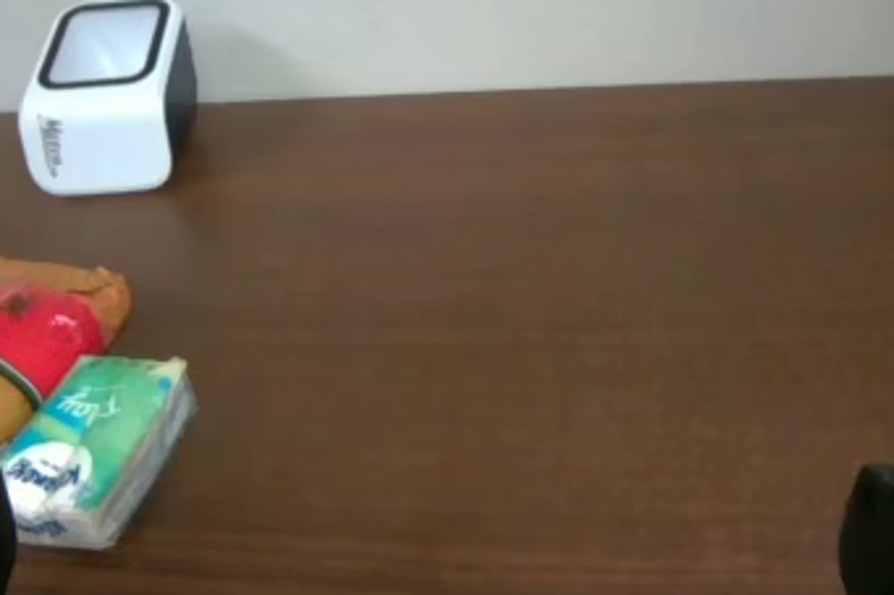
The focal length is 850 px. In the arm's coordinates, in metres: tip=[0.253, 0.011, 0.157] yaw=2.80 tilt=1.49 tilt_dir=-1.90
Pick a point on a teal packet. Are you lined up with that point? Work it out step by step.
Teal packet: pixel (82, 460)
Spot straight below the gripper: below the image
Error right in the image ≈ -0.133 m
Error up in the image ≈ 0.148 m
Image right, in the arm's axes = (cos(yaw), sin(yaw)) = (cos(2.80), sin(2.80)) = (-0.942, 0.335)
Image up, in the arm's axes = (-sin(yaw), cos(yaw)) = (-0.335, -0.942)
Move = error right · image right + error up · image up = -0.133 · (-0.942, 0.335) + 0.148 · (-0.335, -0.942) = (0.076, -0.184) m
Target = tip + move = (0.253, 0.011) + (0.076, -0.184) = (0.329, -0.173) m
Length of the move = √(0.076² + (-0.184)²) = 0.199 m
Lined up (within 0.02 m)? 0.199 ≥ 0.02, so no
